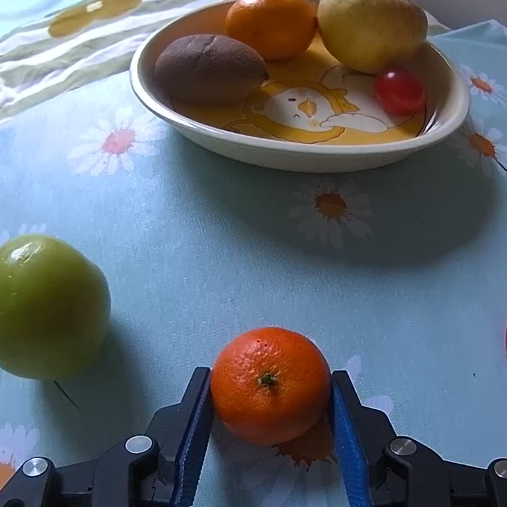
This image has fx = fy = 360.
The real-world width of the tangerine near (269, 379) is close to 3.7 centimeters.
Measured from the camera, the kiwi near (202, 69) is 15.4 centimeters away.
From the viewpoint of this photo, the yellow apple near (372, 27) is 15.6 centimeters away.
